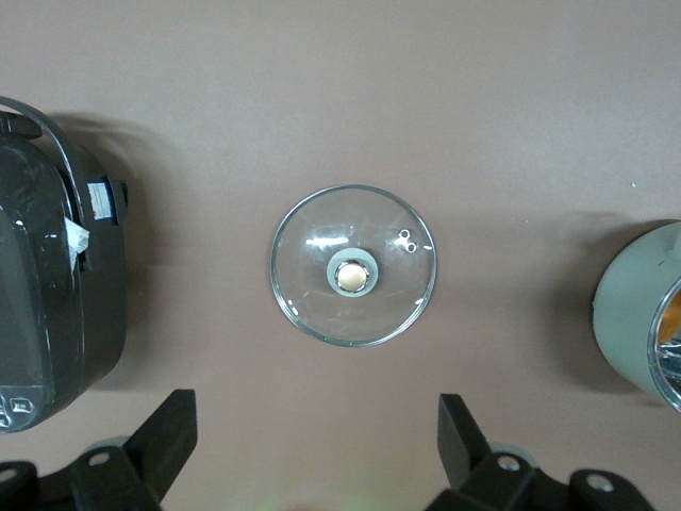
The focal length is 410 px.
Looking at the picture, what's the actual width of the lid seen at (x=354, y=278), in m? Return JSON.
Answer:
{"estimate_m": 0.239}
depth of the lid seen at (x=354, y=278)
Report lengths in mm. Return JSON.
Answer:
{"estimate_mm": 541}
